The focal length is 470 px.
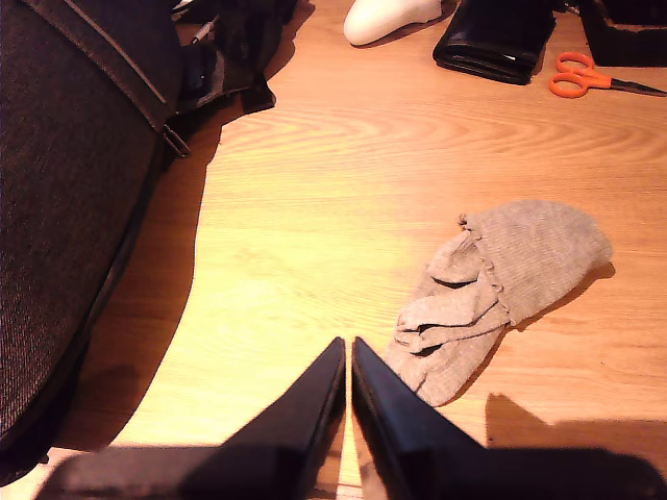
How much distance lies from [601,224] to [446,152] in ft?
0.424

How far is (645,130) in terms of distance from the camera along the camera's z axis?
38.1 cm

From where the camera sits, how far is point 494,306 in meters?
0.294

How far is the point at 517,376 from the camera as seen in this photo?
0.974ft

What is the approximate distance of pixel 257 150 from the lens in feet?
1.378

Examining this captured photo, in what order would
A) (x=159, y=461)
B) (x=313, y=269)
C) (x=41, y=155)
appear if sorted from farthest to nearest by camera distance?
1. (x=313, y=269)
2. (x=41, y=155)
3. (x=159, y=461)

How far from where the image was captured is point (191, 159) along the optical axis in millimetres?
423

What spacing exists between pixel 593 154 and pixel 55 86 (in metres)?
0.374

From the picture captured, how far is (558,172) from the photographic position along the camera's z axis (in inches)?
14.60

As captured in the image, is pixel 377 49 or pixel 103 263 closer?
pixel 103 263

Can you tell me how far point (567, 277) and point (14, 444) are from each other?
0.326m

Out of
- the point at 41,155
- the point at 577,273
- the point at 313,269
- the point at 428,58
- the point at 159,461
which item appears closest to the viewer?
the point at 159,461

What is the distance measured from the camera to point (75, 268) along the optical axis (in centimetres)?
25.5

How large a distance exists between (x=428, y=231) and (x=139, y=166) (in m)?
0.210

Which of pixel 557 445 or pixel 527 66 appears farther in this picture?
pixel 527 66

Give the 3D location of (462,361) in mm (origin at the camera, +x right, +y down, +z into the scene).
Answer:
(74, 66, 286)

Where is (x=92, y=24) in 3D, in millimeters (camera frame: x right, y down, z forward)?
(-149, -137, 285)

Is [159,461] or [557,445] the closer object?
[159,461]

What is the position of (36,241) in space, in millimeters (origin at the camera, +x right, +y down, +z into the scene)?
(-151, -6, 235)

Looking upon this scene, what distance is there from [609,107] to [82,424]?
0.467 meters

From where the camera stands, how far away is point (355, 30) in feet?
1.492

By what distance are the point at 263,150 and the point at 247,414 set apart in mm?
226

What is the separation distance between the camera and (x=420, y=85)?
0.437m
